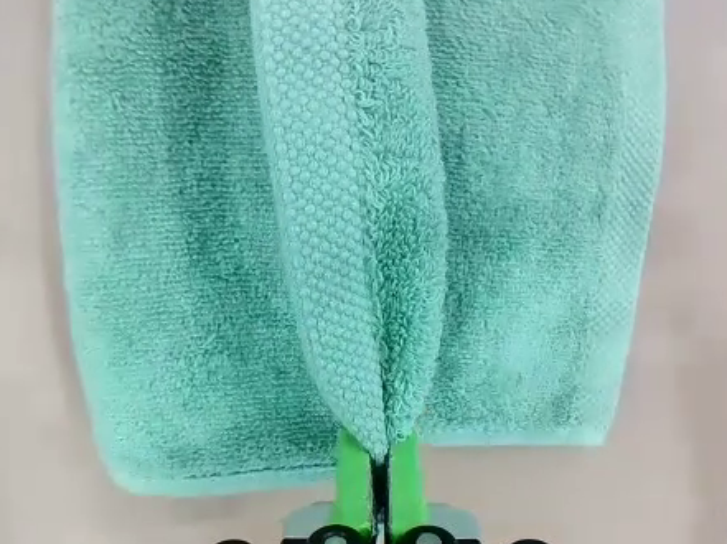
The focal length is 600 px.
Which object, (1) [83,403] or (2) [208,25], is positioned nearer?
(2) [208,25]

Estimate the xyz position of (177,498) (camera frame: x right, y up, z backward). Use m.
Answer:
(-0.067, -0.080, -0.197)

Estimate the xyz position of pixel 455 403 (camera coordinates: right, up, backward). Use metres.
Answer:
(0.031, -0.044, -0.197)

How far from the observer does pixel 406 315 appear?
134 millimetres

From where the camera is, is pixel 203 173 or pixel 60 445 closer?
pixel 203 173

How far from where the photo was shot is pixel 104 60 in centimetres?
14.7

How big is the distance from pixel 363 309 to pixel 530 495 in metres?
0.134

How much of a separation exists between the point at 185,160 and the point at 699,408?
0.217 meters

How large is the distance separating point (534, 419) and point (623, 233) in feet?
0.236

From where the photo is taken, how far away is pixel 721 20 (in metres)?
0.182

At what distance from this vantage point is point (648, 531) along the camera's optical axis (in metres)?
0.232

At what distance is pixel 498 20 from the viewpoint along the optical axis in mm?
159

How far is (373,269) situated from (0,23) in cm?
14.2

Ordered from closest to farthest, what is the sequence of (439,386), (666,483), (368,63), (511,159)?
1. (368,63)
2. (511,159)
3. (439,386)
4. (666,483)

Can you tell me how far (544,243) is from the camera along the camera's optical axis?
7.21 inches

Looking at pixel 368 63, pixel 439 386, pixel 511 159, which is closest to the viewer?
pixel 368 63

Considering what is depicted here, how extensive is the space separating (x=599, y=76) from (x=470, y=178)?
0.179 ft

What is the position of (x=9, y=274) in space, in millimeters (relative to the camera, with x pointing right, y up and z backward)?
(-115, 1, -171)

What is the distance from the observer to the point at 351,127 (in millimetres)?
122

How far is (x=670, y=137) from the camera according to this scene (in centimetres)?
19.0

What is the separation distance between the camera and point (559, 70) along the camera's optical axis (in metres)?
0.166

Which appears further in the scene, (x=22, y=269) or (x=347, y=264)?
(x=22, y=269)

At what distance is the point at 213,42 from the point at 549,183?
0.341 ft
